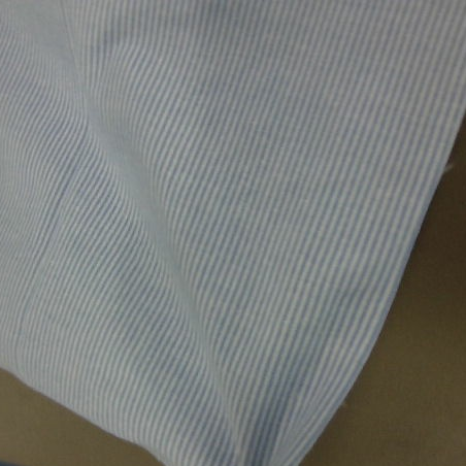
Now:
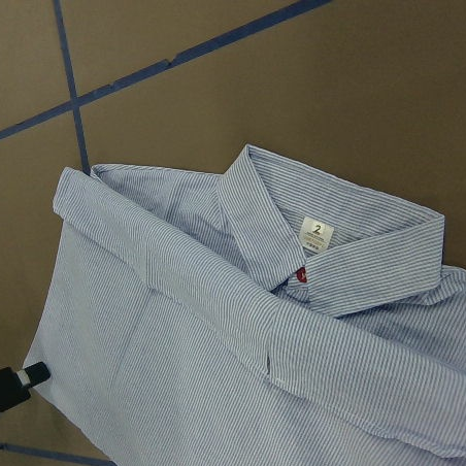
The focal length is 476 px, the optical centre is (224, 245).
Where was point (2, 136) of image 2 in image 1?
out of view
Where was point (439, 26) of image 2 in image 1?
out of view
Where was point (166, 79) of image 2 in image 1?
out of view
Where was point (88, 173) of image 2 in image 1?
out of view
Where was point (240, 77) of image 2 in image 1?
out of view
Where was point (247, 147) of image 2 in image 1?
out of view
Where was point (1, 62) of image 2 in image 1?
out of view
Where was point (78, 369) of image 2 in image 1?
out of view
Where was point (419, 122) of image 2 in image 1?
out of view
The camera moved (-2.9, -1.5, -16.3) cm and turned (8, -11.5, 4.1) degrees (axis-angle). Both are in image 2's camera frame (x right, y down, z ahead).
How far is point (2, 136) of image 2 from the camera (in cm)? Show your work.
Same point in image 1: out of view, so can't triangulate
Depth by eye: about 56.2 cm
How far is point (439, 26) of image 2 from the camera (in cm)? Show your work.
Same point in image 1: out of view, so can't triangulate
Depth by eye: about 31.4 cm
